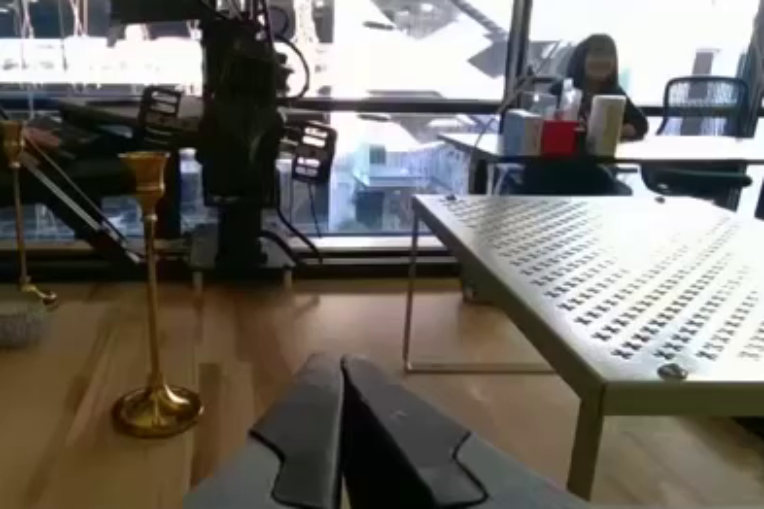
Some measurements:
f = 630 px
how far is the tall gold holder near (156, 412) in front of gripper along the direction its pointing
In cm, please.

Approx. 29.5 cm

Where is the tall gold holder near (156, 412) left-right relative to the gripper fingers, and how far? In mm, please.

Left 107 mm

